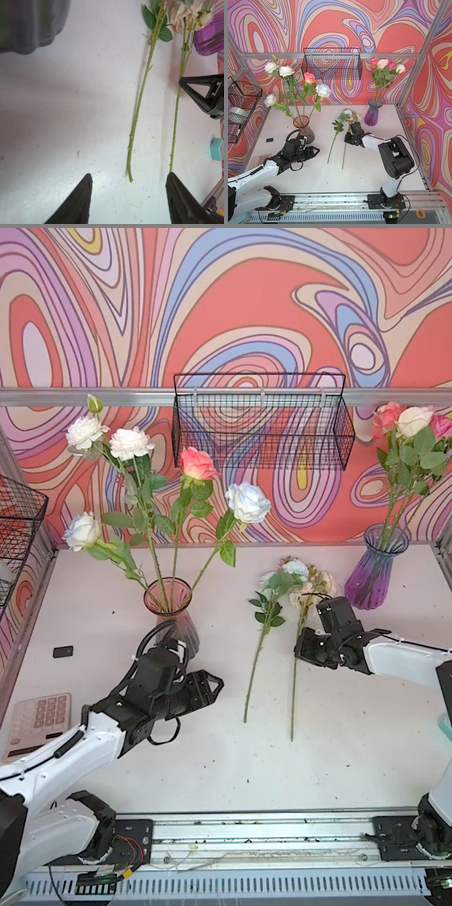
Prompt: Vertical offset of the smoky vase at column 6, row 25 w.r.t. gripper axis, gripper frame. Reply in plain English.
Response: Relative to where the jaws point in the wrist view, the smoky vase at column 6, row 25 is 96 millimetres up.

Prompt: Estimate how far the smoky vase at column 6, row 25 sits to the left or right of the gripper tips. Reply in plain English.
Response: Laterally, the smoky vase at column 6, row 25 lies away from the gripper tips by 73 millimetres to the left.

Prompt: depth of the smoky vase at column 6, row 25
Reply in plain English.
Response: Looking through the camera, the smoky vase at column 6, row 25 is about 75 millimetres away.

